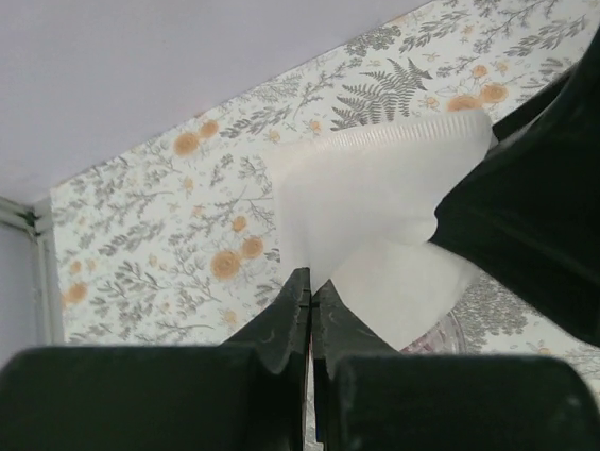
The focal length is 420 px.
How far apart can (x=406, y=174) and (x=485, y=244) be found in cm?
3.6

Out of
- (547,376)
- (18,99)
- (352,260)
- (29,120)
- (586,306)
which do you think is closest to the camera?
(547,376)

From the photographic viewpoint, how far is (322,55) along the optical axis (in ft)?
1.961

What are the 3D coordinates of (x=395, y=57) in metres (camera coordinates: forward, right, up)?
(0.561, 0.132, 0.230)

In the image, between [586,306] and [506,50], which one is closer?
[586,306]

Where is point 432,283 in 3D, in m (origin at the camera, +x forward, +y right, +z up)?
(0.162, 0.052, -0.023)

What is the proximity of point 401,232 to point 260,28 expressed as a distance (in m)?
0.460

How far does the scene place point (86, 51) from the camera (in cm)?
47.9

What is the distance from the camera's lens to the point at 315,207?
0.160 metres

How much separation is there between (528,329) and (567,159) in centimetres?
36.9

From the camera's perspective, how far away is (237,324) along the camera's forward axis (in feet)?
1.637

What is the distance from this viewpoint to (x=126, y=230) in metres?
0.592

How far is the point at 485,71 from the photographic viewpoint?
1.694ft

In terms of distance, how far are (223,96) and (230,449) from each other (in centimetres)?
62.3

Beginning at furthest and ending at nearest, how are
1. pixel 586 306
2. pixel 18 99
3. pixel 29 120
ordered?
pixel 29 120 > pixel 18 99 > pixel 586 306

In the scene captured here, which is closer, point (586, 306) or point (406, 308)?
point (586, 306)

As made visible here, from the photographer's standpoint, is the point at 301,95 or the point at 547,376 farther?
the point at 301,95

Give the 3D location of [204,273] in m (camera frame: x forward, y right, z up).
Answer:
(0.534, -0.122, -0.062)

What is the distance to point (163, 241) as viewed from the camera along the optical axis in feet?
1.864

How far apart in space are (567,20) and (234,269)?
1.736ft

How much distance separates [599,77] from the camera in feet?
0.266

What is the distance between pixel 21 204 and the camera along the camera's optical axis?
2.197 feet

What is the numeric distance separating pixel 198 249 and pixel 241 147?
0.154 meters
